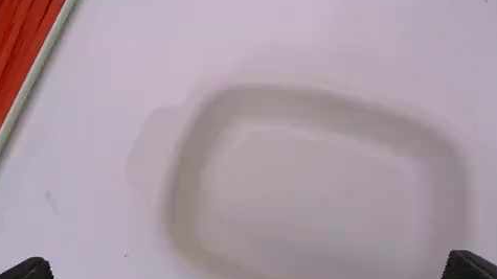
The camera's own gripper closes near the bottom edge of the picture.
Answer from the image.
Tell me how far the end effector's fingertips are from the dish at (314, 207). Give it in mm.
193 millimetres
